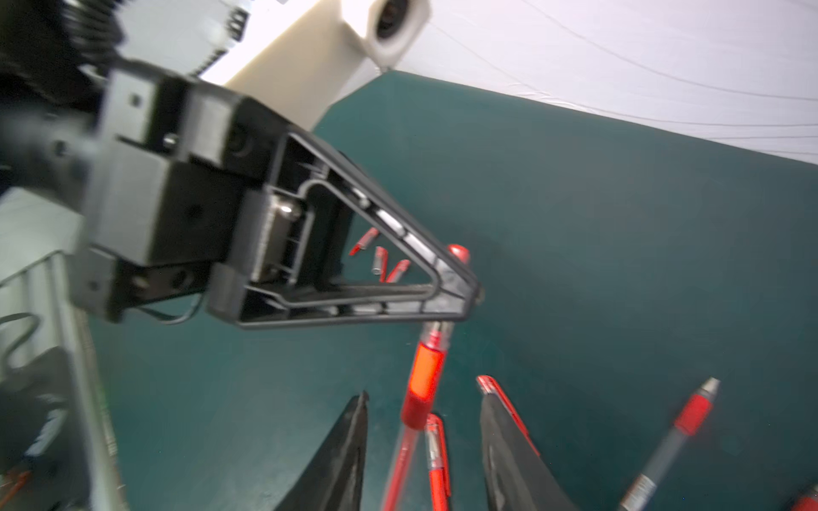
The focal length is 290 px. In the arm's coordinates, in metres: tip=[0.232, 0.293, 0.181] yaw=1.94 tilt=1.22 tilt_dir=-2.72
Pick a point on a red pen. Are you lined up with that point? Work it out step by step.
Red pen: at (436, 439)
Spot straight below the gripper: (446, 483)
Error right in the picture ≈ -0.007 m
Error up in the picture ≈ 0.027 m
Picture right, in the arm's axes = (cos(yaw), sin(yaw)) = (cos(1.94), sin(1.94)) = (-0.361, 0.933)
Picture up, in the arm's axes = (-sin(yaw), cos(yaw)) = (-0.933, -0.361)
Move = error right × picture right + error up × picture up = -0.007 × (-0.361, 0.933) + 0.027 × (-0.933, -0.361) = (-0.023, -0.016) m
Target = tip + move = (0.232, 0.293) + (-0.023, -0.016) = (0.209, 0.277) m
Length of the move = √((-0.023)² + (-0.016)²) = 0.028 m
Lined up (within 0.02 m)? 0.028 ≥ 0.02, so no
